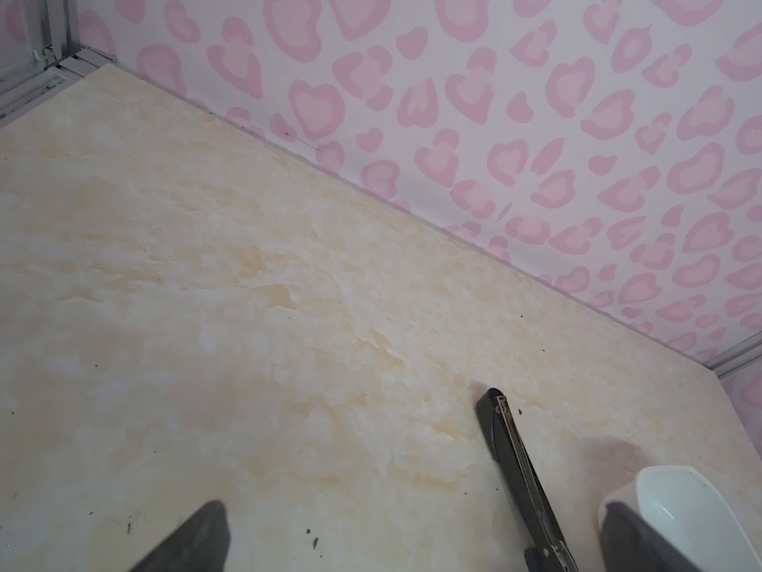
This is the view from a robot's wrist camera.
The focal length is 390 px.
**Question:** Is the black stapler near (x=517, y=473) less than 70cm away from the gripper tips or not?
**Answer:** Yes

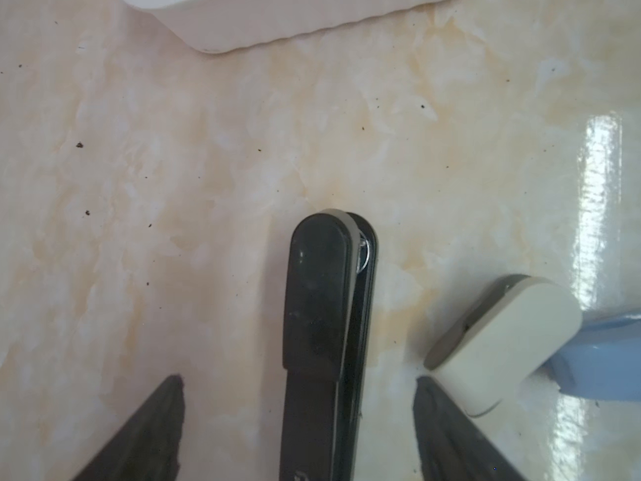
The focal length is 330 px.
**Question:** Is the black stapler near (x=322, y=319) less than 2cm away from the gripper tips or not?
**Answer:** No

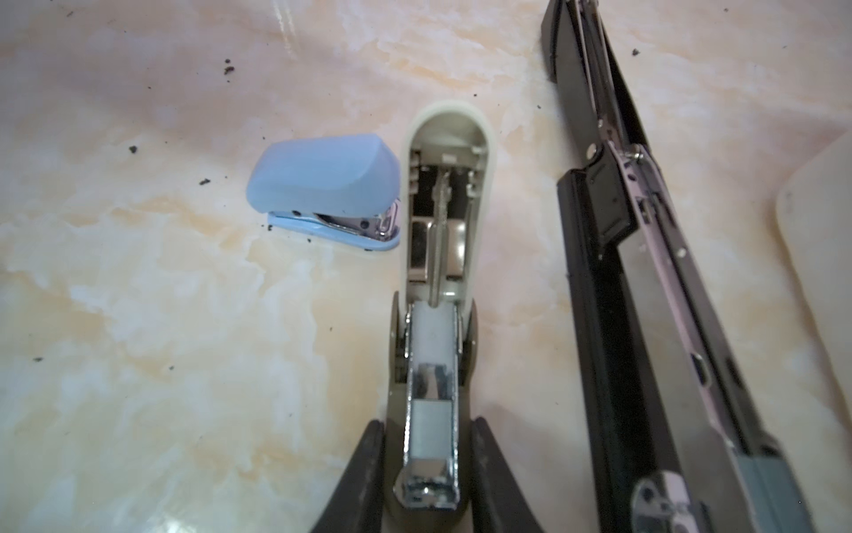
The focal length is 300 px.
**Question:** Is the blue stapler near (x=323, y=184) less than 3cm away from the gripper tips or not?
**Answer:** No

